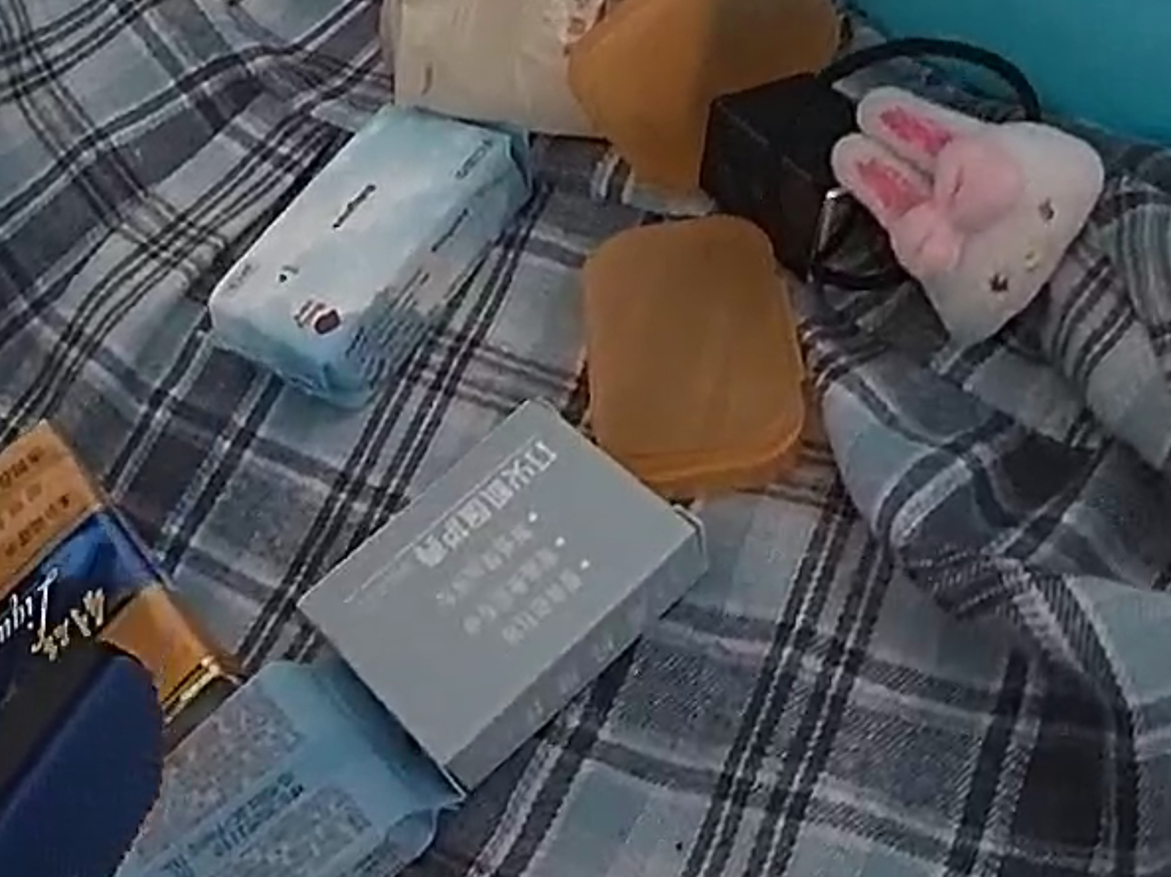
Query: Measure the width of the grey box at pixel <528, 561> from the image.
Result: Around 0.061 meters, I'd say.
Query: Depth estimate for the grey box at pixel <528, 561>, please.
Result: The depth is 0.215 meters.
